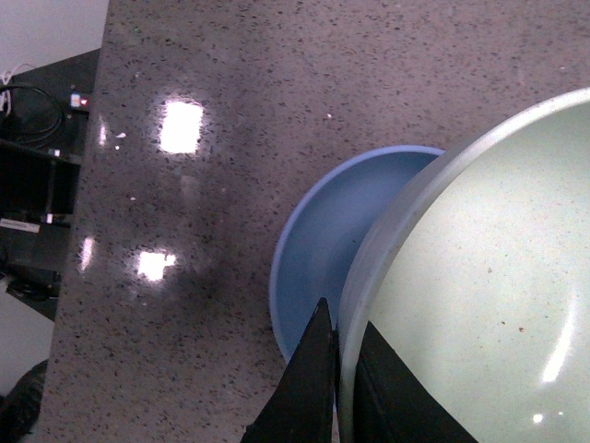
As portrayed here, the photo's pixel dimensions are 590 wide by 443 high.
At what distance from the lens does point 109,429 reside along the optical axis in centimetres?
20.6

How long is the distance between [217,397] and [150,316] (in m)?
0.06

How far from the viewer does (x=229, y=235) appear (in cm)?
21.7

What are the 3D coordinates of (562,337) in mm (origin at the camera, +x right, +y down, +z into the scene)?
(107, 44, 145)

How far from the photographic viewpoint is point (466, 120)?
0.24 meters

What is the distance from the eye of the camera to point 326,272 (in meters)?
0.21

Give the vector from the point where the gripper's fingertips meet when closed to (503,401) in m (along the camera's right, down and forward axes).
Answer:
(0.073, 0.046, 0.041)

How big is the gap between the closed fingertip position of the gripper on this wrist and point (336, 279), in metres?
0.11

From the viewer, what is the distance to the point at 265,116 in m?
0.22

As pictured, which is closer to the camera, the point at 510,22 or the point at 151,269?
the point at 151,269

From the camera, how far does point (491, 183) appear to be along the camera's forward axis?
0.12 metres

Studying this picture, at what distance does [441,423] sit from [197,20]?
0.760 ft

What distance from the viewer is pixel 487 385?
140 millimetres

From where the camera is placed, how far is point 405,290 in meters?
0.13

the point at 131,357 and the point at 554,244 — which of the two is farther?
the point at 131,357

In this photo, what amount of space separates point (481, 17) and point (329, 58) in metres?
0.11

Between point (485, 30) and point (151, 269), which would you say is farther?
point (485, 30)

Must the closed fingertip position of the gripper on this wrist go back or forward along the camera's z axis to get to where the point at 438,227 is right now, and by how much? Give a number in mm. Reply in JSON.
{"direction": "forward", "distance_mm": 26}

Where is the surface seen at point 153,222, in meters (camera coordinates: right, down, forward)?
(-0.082, -0.002, 0.211)

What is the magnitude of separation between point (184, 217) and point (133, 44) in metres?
0.10

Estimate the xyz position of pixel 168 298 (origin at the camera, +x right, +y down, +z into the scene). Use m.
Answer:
(-0.073, 0.042, 0.211)

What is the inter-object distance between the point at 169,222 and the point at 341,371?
0.16 metres

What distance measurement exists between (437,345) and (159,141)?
0.18m

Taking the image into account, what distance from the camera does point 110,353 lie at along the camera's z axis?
0.676 feet

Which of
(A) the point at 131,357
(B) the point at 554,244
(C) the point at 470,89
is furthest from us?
(C) the point at 470,89

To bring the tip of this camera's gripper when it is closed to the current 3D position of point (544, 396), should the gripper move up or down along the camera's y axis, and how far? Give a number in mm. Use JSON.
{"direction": "down", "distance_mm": 45}

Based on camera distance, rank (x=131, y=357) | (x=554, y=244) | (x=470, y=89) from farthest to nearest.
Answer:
(x=470, y=89)
(x=131, y=357)
(x=554, y=244)
